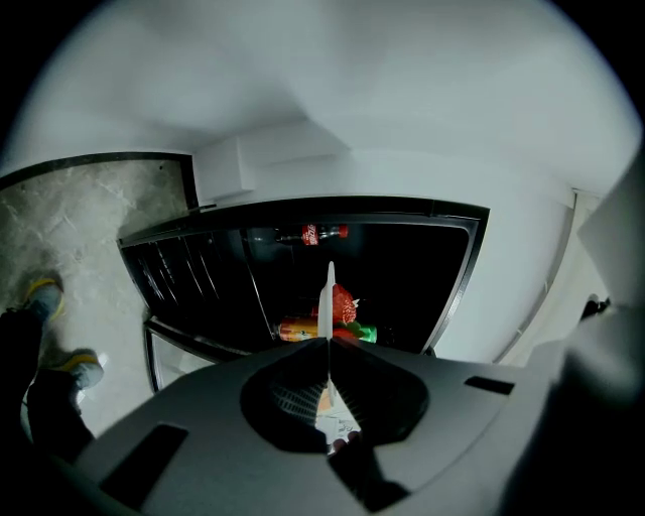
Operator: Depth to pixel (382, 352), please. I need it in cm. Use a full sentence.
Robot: The camera sees pixel (382, 352) at a depth of 6.7cm.
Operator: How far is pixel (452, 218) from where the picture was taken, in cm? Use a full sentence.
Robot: The camera sees pixel (452, 218) at a depth of 15.9cm.
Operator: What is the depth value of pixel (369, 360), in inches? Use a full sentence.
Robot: The depth of pixel (369, 360) is 2.5in.
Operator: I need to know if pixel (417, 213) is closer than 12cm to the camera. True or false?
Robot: false
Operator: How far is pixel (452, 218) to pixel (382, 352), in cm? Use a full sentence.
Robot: The 3D distance between pixel (452, 218) and pixel (382, 352) comes to 19.2cm.
